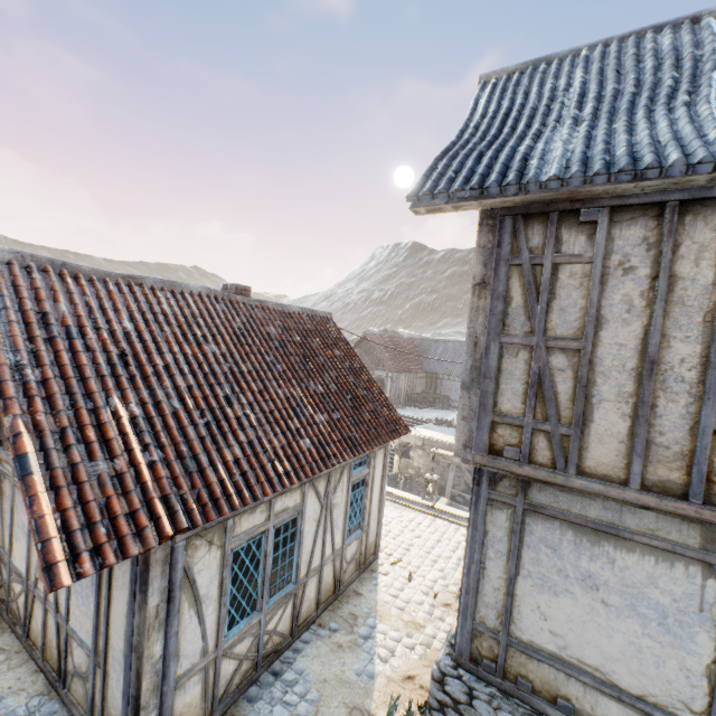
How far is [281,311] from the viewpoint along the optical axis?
29.7ft

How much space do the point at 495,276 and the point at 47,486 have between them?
5.12 metres

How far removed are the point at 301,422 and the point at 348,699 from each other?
4213 mm

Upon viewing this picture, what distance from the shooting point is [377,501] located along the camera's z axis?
338 inches

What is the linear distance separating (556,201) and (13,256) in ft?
22.2

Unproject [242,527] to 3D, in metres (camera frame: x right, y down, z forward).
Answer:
(-1.59, 2.33, 4.93)

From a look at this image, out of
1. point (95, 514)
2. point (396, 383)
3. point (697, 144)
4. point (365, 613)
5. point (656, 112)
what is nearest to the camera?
point (697, 144)

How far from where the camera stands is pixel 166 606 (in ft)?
13.4

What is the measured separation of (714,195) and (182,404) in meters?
6.38

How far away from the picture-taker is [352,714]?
511 centimetres

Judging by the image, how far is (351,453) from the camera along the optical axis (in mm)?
7207

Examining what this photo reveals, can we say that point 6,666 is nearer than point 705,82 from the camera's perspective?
No

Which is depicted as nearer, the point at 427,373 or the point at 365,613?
the point at 365,613

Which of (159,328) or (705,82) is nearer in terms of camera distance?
(705,82)

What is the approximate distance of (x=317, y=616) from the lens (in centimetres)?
674

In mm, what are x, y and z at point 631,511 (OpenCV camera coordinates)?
(3031, 1704, 3967)

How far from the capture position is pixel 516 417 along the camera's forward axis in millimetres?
4008

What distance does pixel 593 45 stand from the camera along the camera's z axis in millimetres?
5340

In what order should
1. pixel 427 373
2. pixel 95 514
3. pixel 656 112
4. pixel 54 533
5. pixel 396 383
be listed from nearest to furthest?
pixel 54 533
pixel 95 514
pixel 656 112
pixel 396 383
pixel 427 373

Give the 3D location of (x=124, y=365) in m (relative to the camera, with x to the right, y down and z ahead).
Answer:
(-3.22, 0.10, 4.95)

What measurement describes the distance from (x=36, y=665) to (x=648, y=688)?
8.20 meters

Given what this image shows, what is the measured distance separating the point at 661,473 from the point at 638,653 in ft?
7.33

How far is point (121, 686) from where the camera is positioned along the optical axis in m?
4.21
